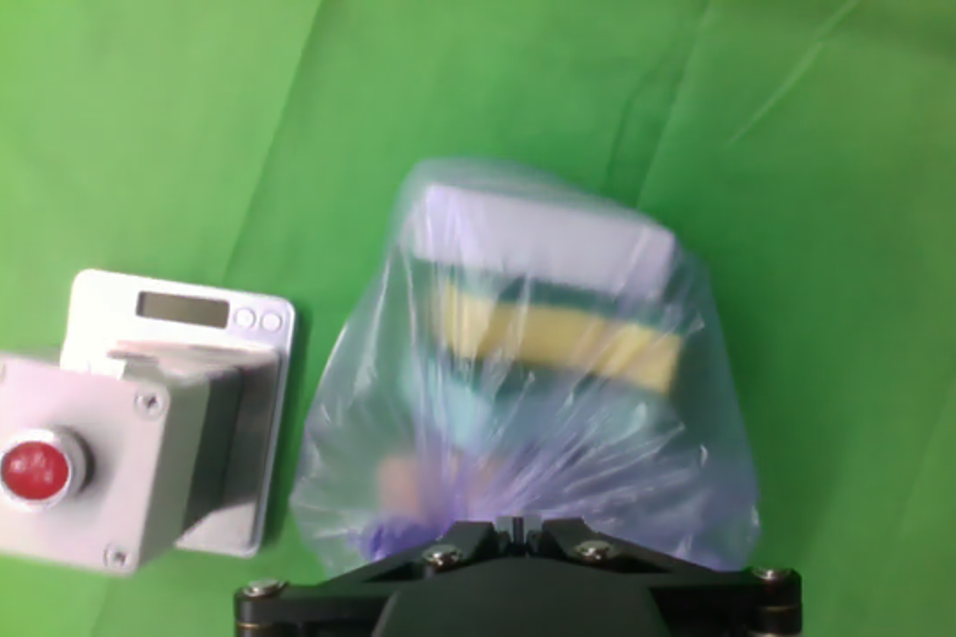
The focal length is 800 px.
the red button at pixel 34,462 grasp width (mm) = 24
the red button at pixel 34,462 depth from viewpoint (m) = 0.28
